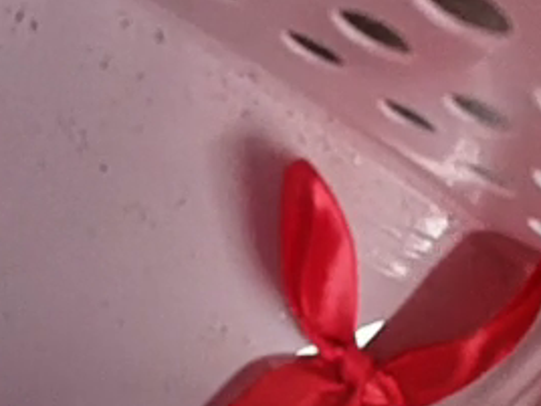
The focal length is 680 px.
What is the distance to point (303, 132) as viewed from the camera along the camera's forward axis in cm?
10.0

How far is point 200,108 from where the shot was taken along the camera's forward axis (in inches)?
3.73

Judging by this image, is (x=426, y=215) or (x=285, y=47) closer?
(x=285, y=47)

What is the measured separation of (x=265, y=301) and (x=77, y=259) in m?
0.03

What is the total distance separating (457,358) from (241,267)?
3.9 cm

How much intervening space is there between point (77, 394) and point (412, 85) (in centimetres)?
6.5

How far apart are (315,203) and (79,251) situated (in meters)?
0.03

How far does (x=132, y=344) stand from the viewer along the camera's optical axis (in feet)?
0.32

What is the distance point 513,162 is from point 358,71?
2.1cm

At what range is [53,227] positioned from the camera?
91 millimetres

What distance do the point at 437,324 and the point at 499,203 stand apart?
0.088 ft

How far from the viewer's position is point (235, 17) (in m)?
0.08

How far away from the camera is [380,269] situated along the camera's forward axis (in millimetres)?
107

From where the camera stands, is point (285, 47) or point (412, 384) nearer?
point (285, 47)

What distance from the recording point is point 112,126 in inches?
3.60

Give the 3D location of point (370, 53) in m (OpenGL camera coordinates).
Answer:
(0.010, 0.015, -0.068)

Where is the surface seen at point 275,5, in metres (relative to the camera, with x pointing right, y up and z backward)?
(0.001, 0.021, -0.069)

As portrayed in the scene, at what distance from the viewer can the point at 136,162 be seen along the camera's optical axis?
0.09 metres

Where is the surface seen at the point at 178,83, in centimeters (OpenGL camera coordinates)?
(-1.3, 1.7, -9.3)

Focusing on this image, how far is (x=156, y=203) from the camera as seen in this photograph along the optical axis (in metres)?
0.10
